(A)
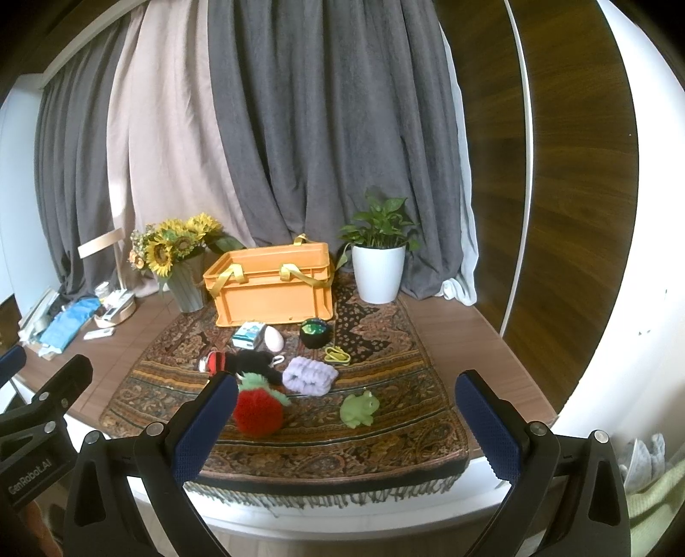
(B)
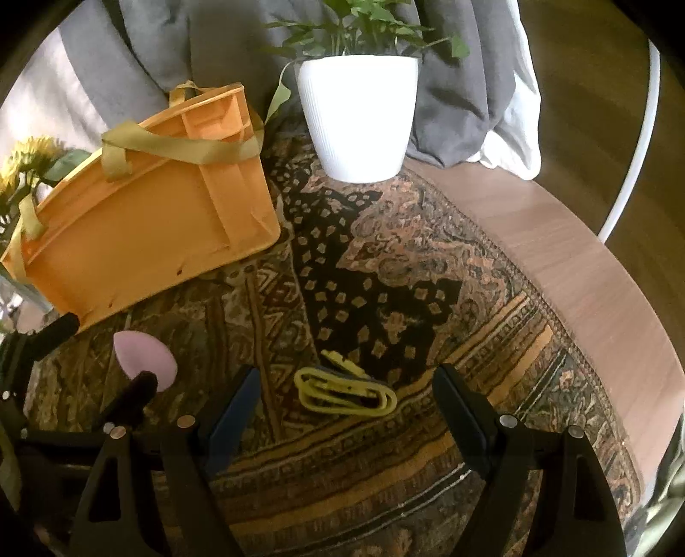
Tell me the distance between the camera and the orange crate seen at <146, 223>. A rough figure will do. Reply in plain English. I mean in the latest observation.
Close to 159 millimeters.
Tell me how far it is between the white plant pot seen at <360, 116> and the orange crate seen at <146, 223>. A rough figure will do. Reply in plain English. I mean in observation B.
Straight line: 222 millimeters.
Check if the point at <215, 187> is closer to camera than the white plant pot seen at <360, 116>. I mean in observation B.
Yes
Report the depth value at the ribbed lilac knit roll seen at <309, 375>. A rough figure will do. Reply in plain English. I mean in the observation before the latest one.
That's 403 millimeters.
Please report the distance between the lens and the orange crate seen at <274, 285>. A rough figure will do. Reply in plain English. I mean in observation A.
Maybe 570 millimeters.
